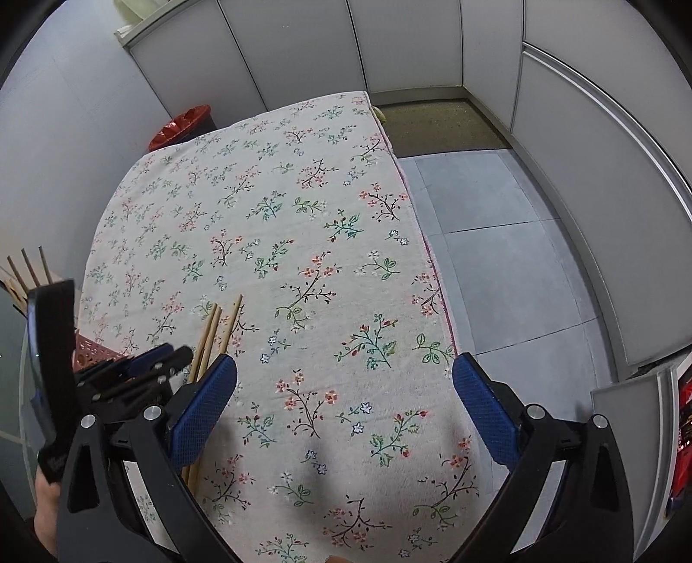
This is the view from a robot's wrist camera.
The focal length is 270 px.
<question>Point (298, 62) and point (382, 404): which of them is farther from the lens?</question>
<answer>point (298, 62)</answer>
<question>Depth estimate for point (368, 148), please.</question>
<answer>32.5 centimeters</answer>
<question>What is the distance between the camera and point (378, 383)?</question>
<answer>19.8 centimeters</answer>
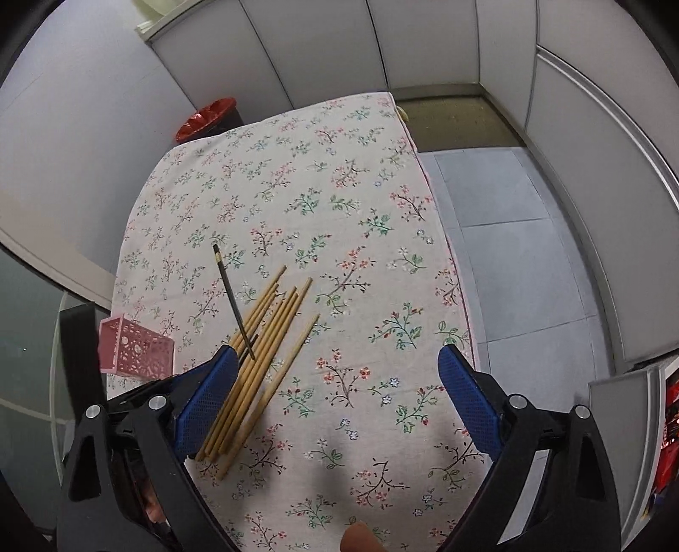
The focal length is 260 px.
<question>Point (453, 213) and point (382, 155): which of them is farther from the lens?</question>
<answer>point (453, 213)</answer>
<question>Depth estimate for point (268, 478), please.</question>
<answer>21.0 centimeters</answer>
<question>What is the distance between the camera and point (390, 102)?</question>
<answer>41.0 centimeters</answer>
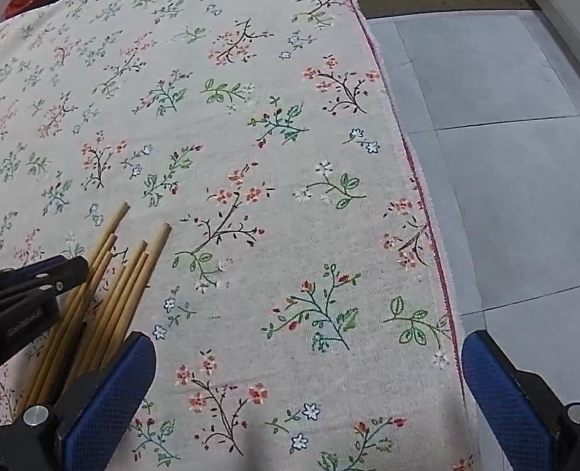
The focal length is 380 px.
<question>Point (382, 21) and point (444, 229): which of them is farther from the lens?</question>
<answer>point (382, 21)</answer>
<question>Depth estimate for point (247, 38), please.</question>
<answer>28.4 centimeters</answer>
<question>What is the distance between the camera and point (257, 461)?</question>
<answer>17.3 centimeters</answer>
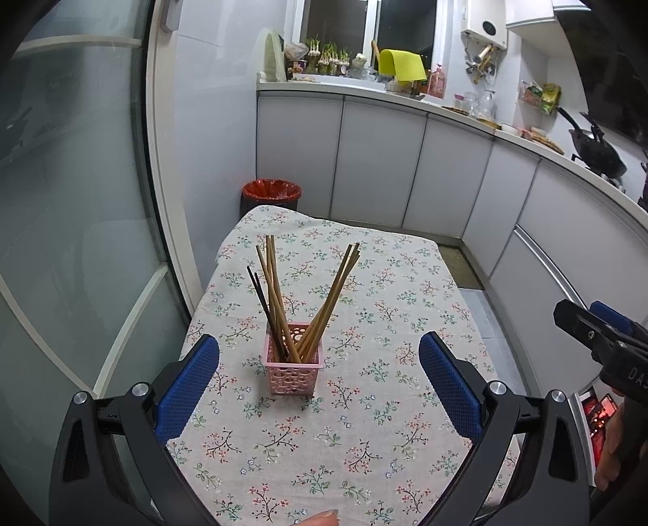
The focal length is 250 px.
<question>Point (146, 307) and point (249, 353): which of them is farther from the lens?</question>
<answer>point (249, 353)</answer>
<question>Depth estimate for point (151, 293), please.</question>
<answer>32.1 centimeters</answer>
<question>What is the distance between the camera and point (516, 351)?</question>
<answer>74.7 centimeters</answer>
